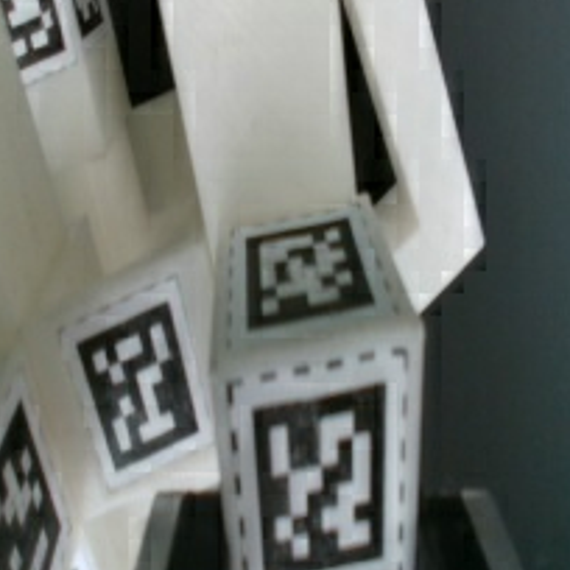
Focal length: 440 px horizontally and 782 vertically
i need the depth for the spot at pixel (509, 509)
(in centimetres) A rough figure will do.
approximately 25 cm
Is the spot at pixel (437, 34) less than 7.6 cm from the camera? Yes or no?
no
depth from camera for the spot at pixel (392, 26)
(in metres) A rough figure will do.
approximately 0.15 m
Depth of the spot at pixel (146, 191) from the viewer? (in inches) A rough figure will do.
approximately 7 in
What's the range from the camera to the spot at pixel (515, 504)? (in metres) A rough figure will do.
approximately 0.25 m
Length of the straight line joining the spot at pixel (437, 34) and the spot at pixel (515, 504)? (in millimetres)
approximately 161 mm
